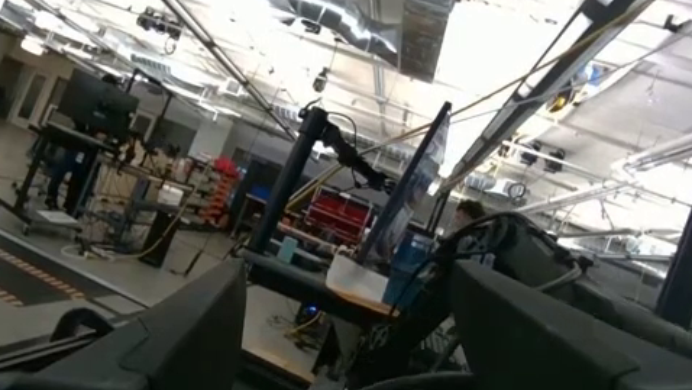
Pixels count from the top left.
Tell me the distance from the camera to the point at 223,171. Use a full sentence.
=> The camera's distance to the point at 223,171 comes out to 483 centimetres.
Tell me the distance from the camera to the point at 41,67. Use a full sentence.
=> The camera's distance to the point at 41,67 comes out to 482 centimetres.
Tell me the distance from the camera to the point at 578,353. Use a full sentence.
=> The camera's distance to the point at 578,353 comes out to 7 centimetres.
Tell me the distance from the camera to the point at 265,110. Use a full sentence.
=> The camera's distance to the point at 265,110 comes out to 502 centimetres.
